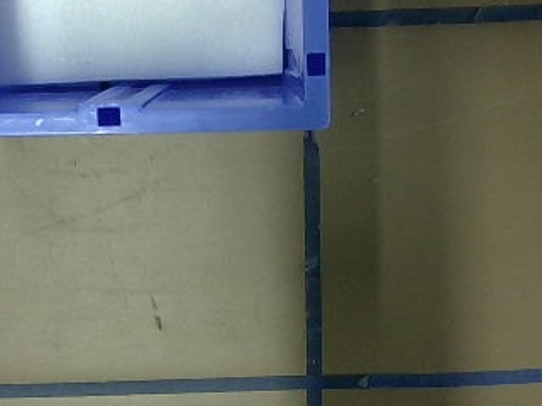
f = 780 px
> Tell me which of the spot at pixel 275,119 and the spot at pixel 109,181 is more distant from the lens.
The spot at pixel 109,181.
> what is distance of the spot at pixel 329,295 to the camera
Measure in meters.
0.498 m.
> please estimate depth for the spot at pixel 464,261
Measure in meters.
0.496 m.
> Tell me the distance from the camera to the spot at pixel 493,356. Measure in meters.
0.509 m.
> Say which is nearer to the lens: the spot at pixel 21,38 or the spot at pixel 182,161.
The spot at pixel 21,38.
